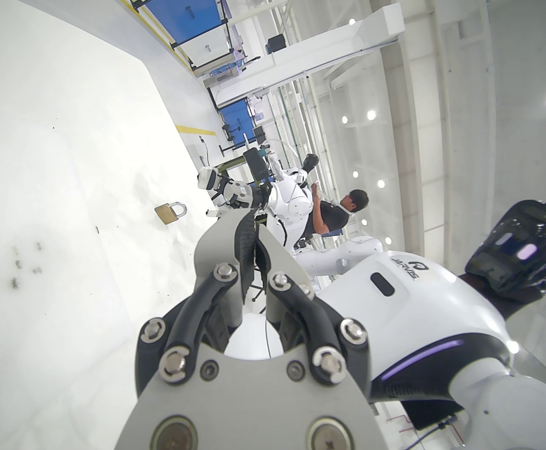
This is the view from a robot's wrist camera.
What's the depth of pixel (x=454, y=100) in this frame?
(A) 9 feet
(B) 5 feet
(A)

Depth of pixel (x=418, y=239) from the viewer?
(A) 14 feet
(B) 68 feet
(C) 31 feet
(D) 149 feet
(A)

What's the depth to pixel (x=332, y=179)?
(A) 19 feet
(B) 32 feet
(A)

